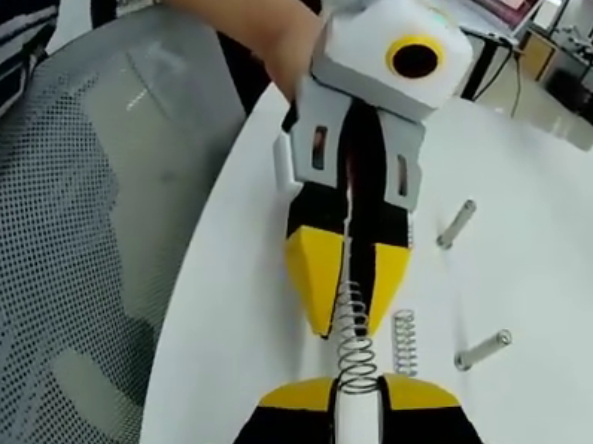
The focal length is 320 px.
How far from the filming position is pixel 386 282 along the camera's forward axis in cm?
14.5

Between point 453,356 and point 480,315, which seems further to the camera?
point 480,315

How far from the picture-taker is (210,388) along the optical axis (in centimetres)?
18.6

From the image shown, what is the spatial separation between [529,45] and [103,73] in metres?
5.405

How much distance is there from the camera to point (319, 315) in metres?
0.133

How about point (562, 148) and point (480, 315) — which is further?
point (562, 148)

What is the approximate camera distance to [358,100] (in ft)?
0.516

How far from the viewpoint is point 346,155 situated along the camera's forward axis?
155 millimetres

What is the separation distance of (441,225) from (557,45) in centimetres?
523.0

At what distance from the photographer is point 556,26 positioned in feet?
10.257

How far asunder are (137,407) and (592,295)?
0.493 m

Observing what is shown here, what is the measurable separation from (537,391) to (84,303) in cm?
37.1

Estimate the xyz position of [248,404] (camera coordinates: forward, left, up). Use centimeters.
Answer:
(18.1, 3.6, -11.8)

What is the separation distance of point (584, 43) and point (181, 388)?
230.43 inches

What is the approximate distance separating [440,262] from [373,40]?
8.63 inches

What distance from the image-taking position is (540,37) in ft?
10.085

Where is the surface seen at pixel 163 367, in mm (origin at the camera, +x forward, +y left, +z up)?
(191, 97, -98)

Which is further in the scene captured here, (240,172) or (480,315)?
(240,172)

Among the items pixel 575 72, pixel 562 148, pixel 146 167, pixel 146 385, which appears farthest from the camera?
pixel 575 72

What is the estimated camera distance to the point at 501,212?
32.5cm

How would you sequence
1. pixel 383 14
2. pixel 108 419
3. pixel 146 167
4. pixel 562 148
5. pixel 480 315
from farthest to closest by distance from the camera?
1. pixel 562 148
2. pixel 146 167
3. pixel 480 315
4. pixel 108 419
5. pixel 383 14

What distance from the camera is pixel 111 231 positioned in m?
0.222

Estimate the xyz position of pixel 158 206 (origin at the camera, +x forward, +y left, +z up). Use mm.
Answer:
(272, 128, 16)
